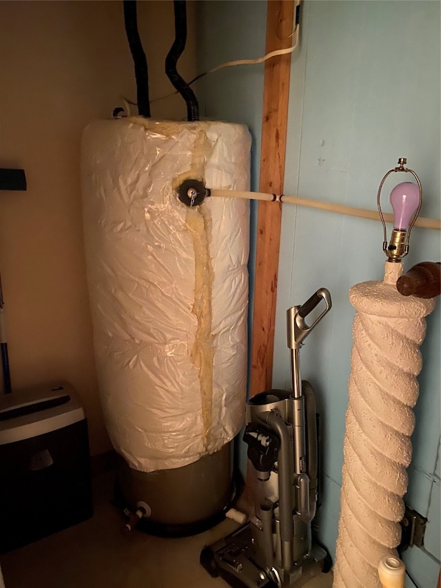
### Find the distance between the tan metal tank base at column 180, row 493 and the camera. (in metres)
2.640 metres

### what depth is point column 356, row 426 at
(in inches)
78.4 inches

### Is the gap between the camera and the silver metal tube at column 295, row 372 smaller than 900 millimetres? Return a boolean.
False

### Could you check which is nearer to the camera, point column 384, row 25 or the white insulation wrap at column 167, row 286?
Point column 384, row 25

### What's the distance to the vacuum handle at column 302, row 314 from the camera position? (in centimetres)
214.7 centimetres

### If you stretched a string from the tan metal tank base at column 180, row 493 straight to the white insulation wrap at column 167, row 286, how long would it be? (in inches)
34.0 inches

